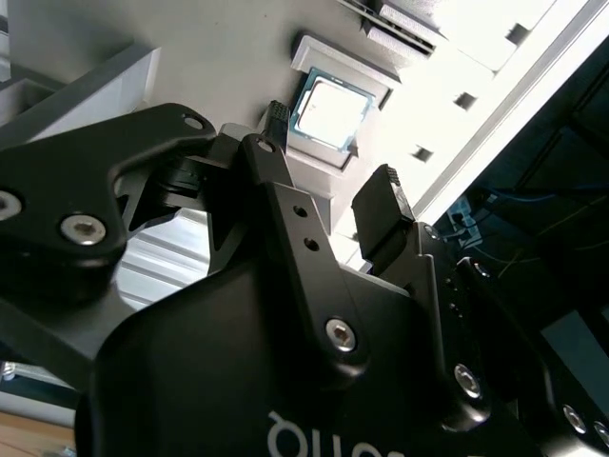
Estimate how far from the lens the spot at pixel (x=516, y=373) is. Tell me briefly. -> 9.7 centimeters from the camera.
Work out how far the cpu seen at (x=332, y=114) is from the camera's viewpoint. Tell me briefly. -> Estimated at 20.7 centimeters.
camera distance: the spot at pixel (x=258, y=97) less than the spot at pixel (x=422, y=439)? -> no
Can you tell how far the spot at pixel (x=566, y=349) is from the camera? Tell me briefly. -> I'd say 145.2 centimeters.
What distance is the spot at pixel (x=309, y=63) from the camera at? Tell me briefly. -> 19.4 centimeters or so.
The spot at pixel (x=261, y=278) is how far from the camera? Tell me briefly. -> Roughly 8.0 centimeters.
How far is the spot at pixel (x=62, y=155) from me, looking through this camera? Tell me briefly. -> Roughly 7.5 centimeters from the viewpoint.
